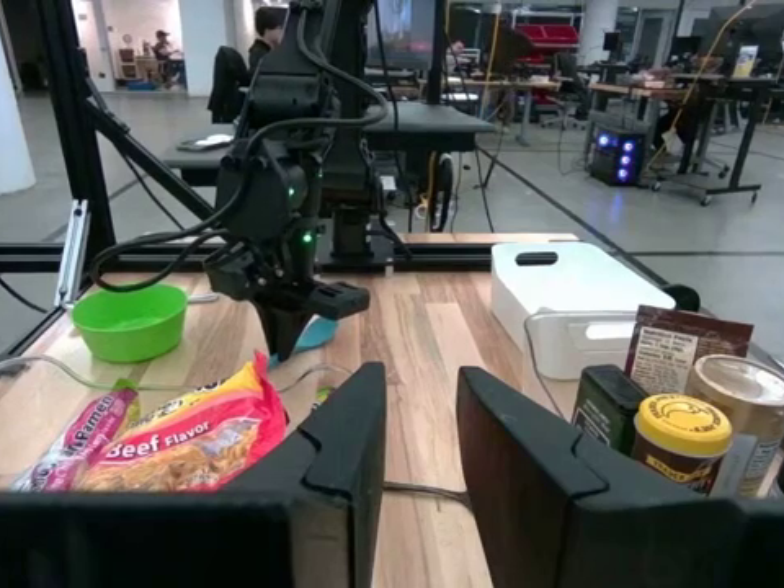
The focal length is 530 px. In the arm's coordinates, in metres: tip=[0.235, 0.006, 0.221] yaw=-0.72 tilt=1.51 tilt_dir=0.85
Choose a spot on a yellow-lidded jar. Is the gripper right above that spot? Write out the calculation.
Yellow-lidded jar: pixel (685, 432)
Spot straight below the gripper: below the image
Error right in the image ≈ 0.168 m
Error up in the image ≈ 0.150 m
Image right, in the arm's axes = (cos(yaw), sin(yaw)) = (cos(-0.72), sin(-0.72)) = (0.752, -0.659)
Image up, in the arm's axes = (-sin(yaw), cos(yaw)) = (0.659, 0.752)
Move = error right × image right + error up × image up = 0.168 × (0.752, -0.659) + 0.150 × (0.659, 0.752) = (0.225, 0.002) m
Target = tip + move = (0.235, 0.006) + (0.225, 0.002) = (0.460, 0.008) m
Length of the move = √(0.225² + 0.002²) = 0.225 m
Lined up (within 0.02 m)? 0.225 ≥ 0.02, so no
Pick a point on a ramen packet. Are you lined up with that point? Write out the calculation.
Ramen packet: pixel (213, 432)
Spot straight below the gripper: below the image
Error right in the image ≈ -0.093 m
Error up in the image ≈ 0.133 m
Image right, in the arm's axes = (cos(yaw), sin(yaw)) = (cos(-0.72), sin(-0.72)) = (0.752, -0.659)
Image up, in the arm's axes = (-sin(yaw), cos(yaw)) = (0.659, 0.752)
Move = error right × image right + error up × image up = -0.093 × (0.752, -0.659) + 0.133 × (0.659, 0.752) = (0.018, 0.161) m
Target = tip + move = (0.235, 0.006) + (0.018, 0.161) = (0.253, 0.167) m
Length of the move = √(0.018² + 0.161²) = 0.162 m
Lined up (within 0.02 m)? 0.162 ≥ 0.02, so no
